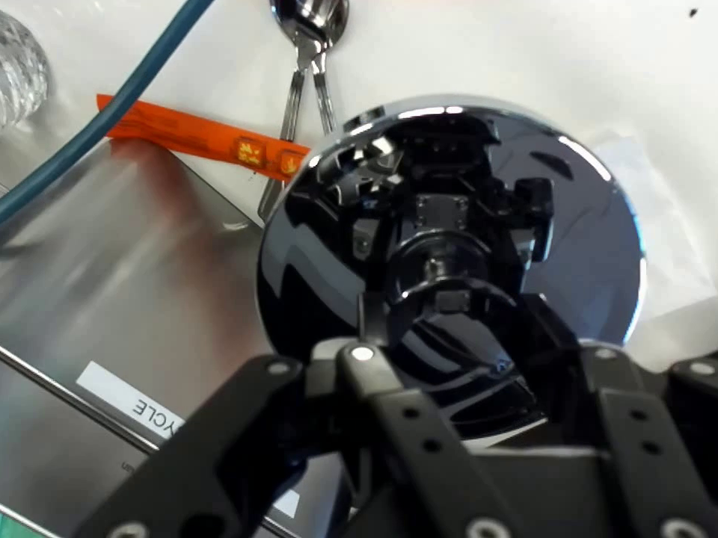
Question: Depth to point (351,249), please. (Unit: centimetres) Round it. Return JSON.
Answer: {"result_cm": 18}

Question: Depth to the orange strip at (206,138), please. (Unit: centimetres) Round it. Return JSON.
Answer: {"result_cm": 32}

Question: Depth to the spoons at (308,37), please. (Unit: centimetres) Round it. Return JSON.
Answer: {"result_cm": 27}

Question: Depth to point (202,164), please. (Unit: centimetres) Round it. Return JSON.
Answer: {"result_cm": 34}

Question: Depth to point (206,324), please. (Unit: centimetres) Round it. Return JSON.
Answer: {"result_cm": 29}

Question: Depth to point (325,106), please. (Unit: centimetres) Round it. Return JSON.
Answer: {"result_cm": 30}

